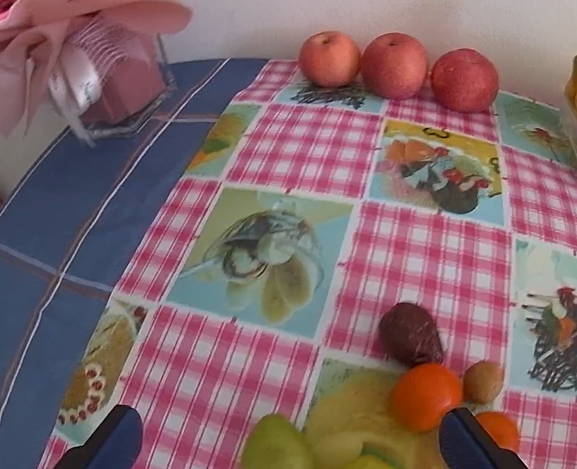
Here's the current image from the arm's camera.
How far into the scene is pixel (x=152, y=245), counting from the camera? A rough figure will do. 0.29 m.
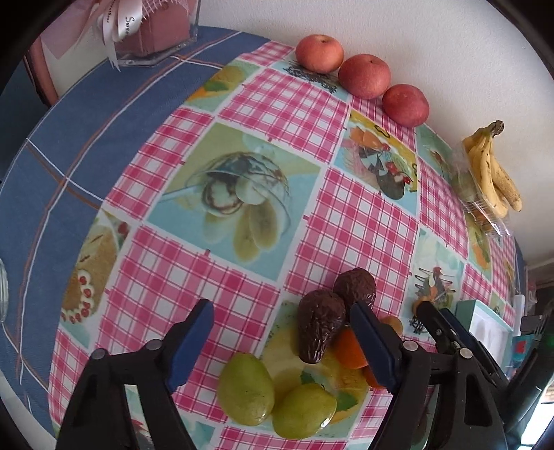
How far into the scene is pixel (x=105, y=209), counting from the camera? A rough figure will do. 0.14 m.
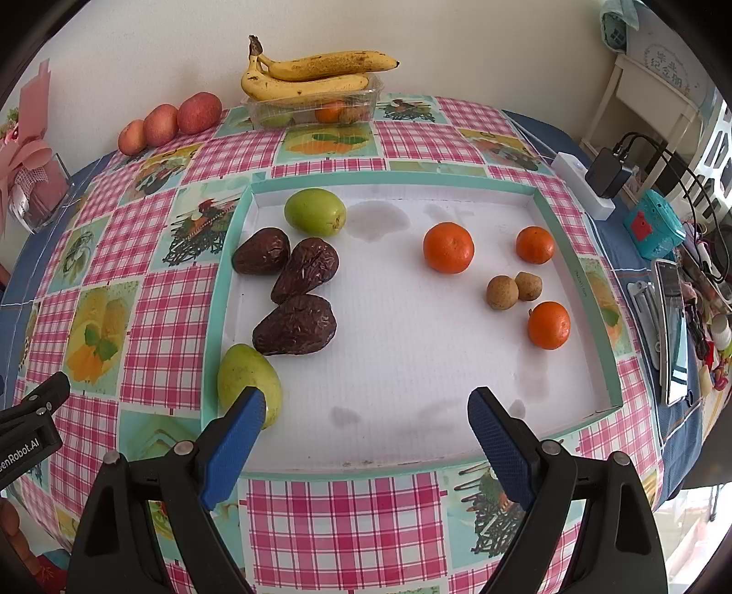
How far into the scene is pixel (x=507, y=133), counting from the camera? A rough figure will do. 0.35 m.
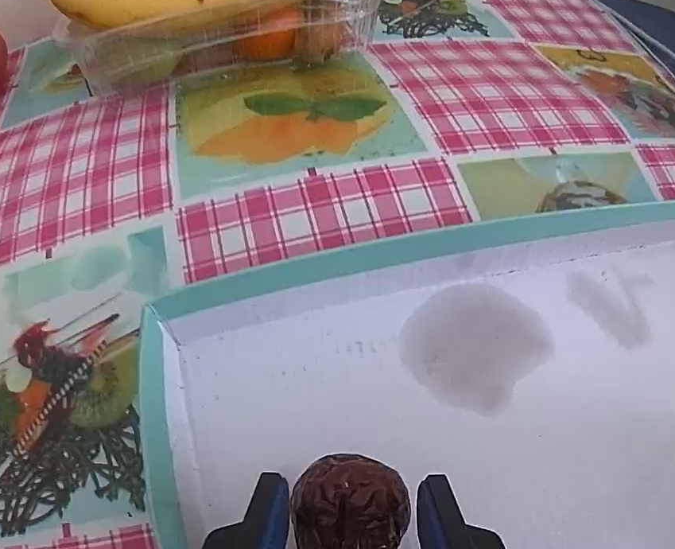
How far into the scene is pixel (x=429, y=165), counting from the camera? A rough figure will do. 0.22 m.
